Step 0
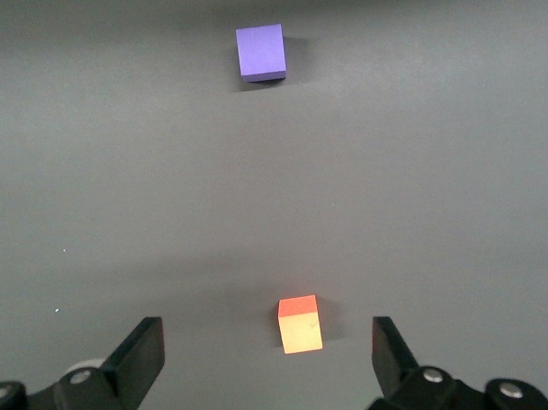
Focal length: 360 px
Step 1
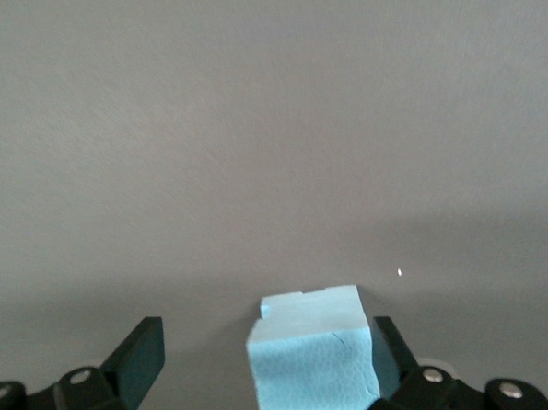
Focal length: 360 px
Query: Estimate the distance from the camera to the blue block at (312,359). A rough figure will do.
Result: 6 inches
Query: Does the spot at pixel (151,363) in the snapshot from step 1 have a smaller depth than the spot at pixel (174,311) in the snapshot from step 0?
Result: Yes
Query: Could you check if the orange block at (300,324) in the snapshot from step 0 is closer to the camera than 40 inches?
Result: Yes
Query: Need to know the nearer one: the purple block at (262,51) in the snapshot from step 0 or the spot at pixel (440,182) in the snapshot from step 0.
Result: The purple block at (262,51) in the snapshot from step 0
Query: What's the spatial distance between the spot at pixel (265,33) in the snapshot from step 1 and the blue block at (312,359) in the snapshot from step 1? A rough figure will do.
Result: 7 inches
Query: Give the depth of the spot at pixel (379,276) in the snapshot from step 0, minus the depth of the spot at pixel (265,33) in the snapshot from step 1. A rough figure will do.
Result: 15 inches
